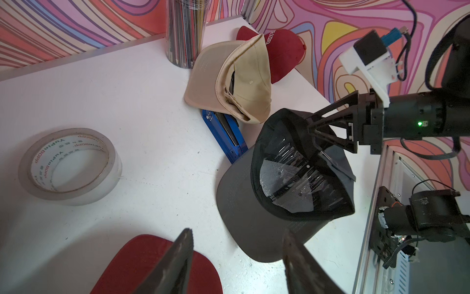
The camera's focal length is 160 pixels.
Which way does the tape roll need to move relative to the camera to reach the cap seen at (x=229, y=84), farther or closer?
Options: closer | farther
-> farther
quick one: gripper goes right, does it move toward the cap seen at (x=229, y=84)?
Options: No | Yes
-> No
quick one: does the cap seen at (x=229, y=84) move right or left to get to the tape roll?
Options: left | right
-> left
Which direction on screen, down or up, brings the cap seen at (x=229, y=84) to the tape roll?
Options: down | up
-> down
